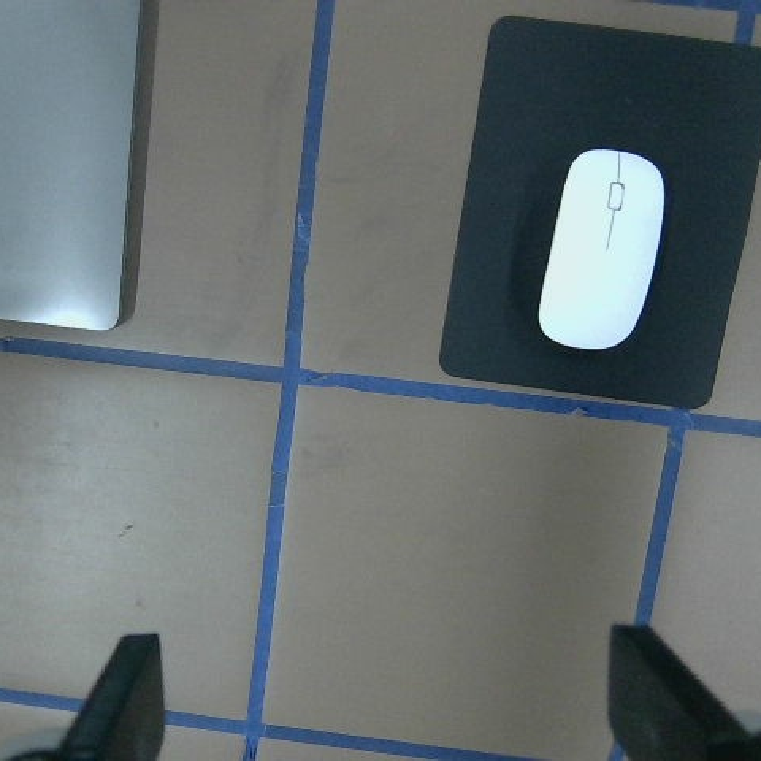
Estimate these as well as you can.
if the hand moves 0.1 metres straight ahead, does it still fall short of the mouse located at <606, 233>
Yep.

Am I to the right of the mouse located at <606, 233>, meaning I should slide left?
Nope.

